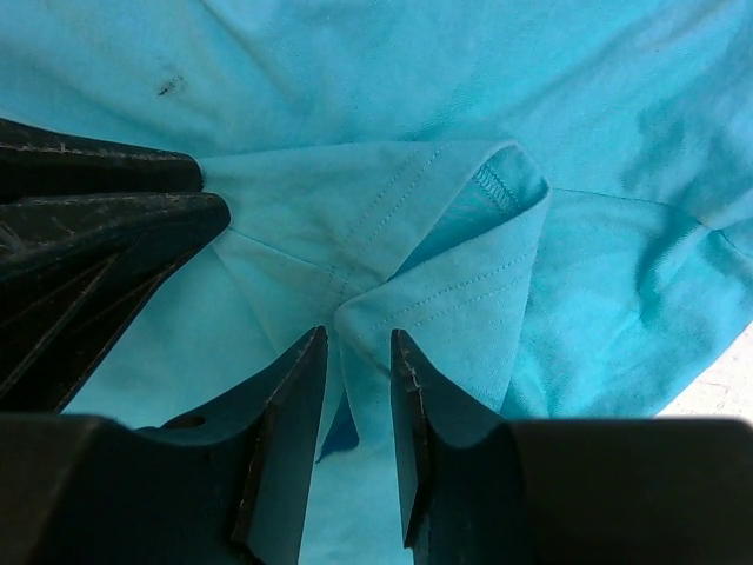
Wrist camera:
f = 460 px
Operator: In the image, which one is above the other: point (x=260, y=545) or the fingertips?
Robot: The fingertips
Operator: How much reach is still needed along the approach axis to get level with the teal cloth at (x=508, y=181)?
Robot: 1.8 inches
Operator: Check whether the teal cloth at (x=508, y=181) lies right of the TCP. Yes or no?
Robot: Yes
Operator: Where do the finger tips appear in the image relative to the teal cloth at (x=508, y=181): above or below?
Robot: Below
